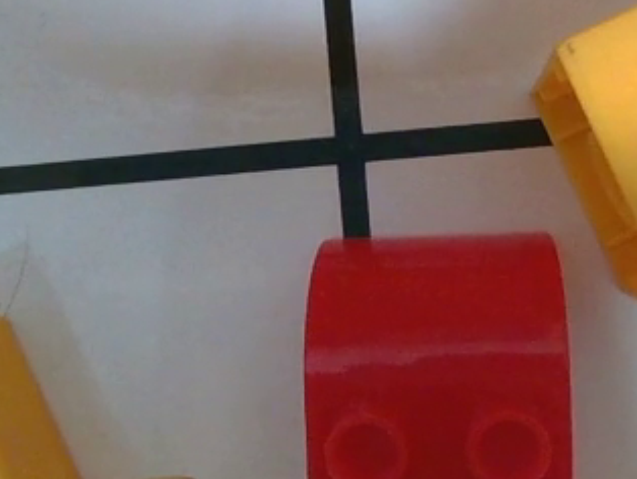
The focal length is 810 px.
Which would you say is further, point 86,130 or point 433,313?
point 86,130

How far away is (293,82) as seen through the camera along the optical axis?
115 mm

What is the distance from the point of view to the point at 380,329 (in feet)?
0.284

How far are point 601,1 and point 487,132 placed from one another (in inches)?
0.95

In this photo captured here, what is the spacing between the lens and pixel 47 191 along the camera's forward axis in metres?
0.122

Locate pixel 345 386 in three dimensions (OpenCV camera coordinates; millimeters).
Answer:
(3, 16, 86)

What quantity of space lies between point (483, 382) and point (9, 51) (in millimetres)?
85

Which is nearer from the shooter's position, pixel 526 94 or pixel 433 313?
pixel 433 313

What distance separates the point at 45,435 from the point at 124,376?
0.013 meters

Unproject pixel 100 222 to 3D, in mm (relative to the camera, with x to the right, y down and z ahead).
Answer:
(-31, -2, 120)

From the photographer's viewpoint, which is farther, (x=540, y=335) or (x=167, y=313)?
(x=167, y=313)

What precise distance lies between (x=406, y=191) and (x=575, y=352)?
0.107 ft

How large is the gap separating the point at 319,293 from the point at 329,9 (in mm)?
44

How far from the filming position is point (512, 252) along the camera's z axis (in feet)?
0.303

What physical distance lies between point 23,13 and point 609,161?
0.287 feet

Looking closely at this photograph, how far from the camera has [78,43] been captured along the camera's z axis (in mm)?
120

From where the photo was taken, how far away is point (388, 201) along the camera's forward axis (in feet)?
0.370

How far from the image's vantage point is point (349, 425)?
0.084m

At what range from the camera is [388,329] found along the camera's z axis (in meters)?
0.086

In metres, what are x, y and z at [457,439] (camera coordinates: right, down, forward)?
(0.014, 0.021, 0.082)

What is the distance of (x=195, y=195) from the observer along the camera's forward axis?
0.118 metres
